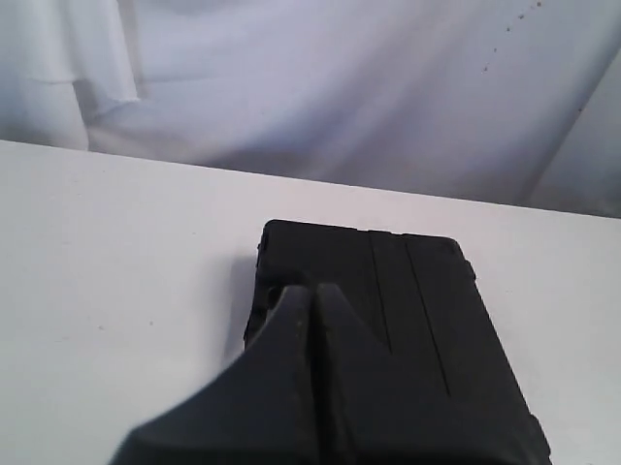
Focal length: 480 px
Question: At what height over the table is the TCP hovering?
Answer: Approx. 10.6 in.

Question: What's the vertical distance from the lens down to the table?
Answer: Approx. 14.3 in.

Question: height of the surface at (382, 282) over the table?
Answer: Approx. 2.2 in.

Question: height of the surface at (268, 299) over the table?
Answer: Approx. 1.5 in.

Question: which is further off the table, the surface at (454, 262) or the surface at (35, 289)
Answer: The surface at (454, 262).

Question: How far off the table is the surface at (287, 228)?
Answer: Approx. 2.3 in.

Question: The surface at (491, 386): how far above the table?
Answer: Approx. 2.2 in.

